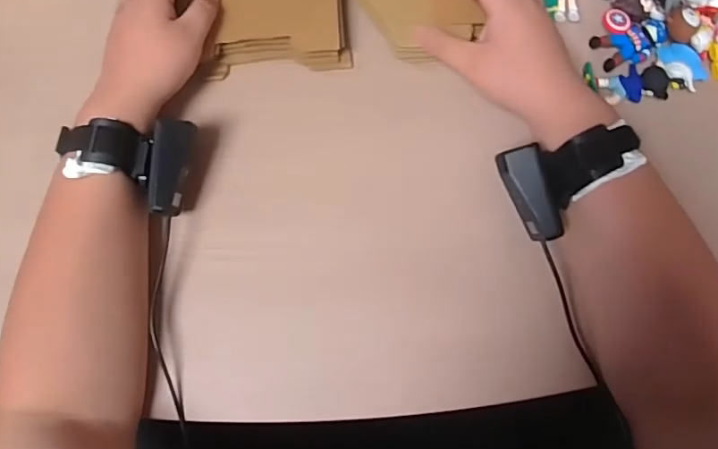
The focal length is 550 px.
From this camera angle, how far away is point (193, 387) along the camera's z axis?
39.2 cm

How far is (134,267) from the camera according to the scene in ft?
1.204

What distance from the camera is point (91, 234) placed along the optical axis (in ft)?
1.095

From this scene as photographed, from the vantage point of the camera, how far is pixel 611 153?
0.352m

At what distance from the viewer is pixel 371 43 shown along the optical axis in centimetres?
44.5

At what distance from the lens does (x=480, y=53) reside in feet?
1.274

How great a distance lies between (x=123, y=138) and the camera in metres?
0.370
